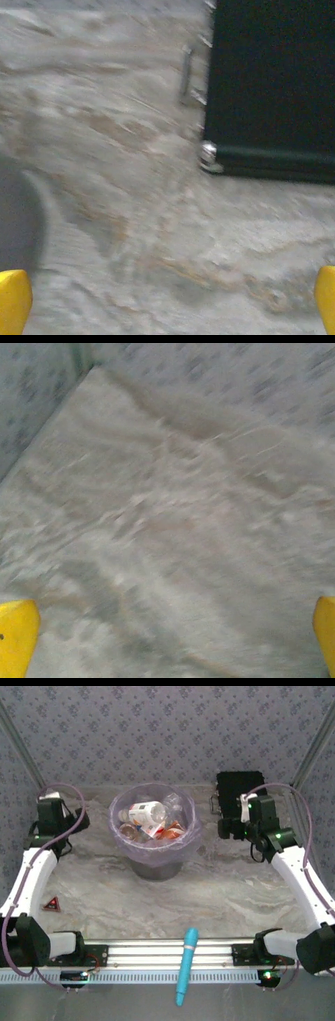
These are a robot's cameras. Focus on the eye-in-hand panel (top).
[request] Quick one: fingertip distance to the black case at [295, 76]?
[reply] 30.7cm.
